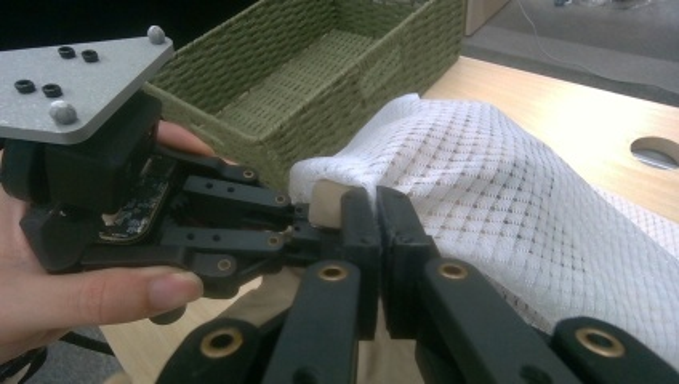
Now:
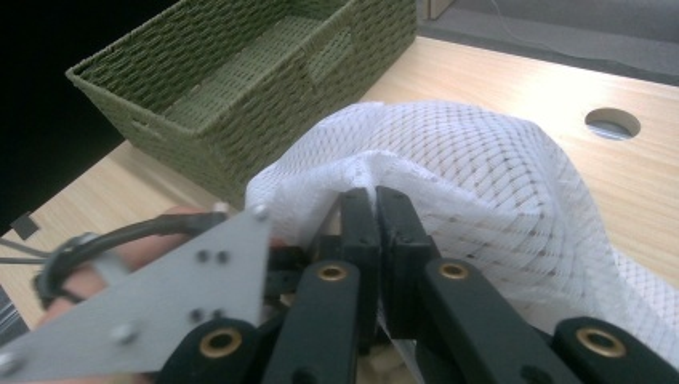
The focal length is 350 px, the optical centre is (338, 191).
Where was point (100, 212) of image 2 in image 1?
hidden
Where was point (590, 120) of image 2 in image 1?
[635, 148]
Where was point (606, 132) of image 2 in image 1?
[652, 160]
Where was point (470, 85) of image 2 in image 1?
[512, 107]
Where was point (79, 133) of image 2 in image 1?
hidden
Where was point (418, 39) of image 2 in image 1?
[461, 58]
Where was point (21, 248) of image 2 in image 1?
hidden
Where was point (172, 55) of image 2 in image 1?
[226, 63]
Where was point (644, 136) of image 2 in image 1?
out of view
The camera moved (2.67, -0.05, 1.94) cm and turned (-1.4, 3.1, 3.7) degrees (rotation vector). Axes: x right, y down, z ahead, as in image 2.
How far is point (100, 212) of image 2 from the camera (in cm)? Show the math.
Same point in image 1: hidden, so can't triangulate
Depth ≈ 42.7 cm
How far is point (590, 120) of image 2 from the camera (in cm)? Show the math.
Same point in image 1: (635, 148)
Lens distortion: small
Corrected for the turn = (635, 148) rotated by (1.4, -3.1, -3.7) degrees = (601, 124)
Parallax in x = 601 − 590 = 11 px
Pixels from centre = 601 − 338 = 263 px
Depth = (focal length × move right − pixels from centre × move ahead) / parallax = (350 × 2.67 − 263 × 1.94) / 11 = (934.5 − 510.22) / 11 = 424.28 / 11 = 38.6 cm
